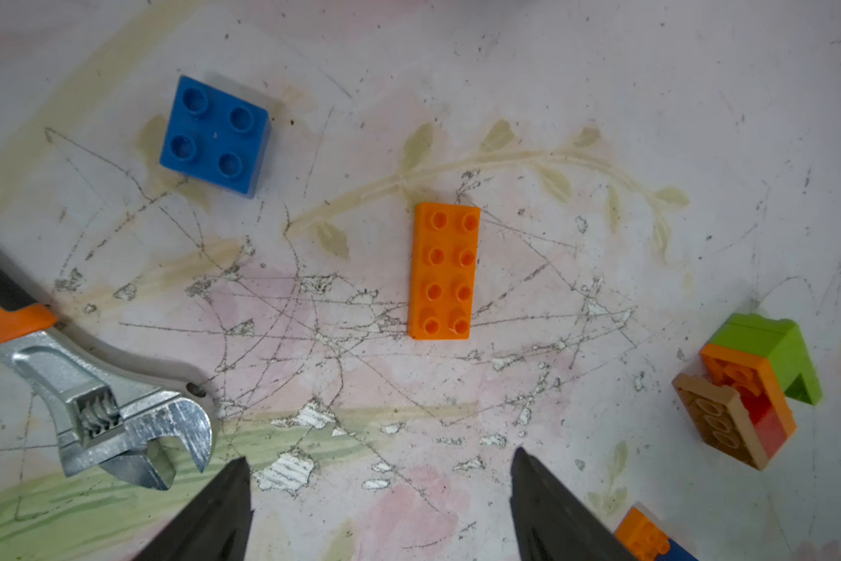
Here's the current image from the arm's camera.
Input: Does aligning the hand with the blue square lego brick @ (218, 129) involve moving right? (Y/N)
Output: N
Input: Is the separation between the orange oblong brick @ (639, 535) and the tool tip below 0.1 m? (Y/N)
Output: N
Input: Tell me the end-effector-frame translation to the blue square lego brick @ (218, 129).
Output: left by 0.061 m, up by 0.081 m, forward by 0.075 m
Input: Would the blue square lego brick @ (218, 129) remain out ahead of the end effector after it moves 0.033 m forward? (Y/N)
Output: Y
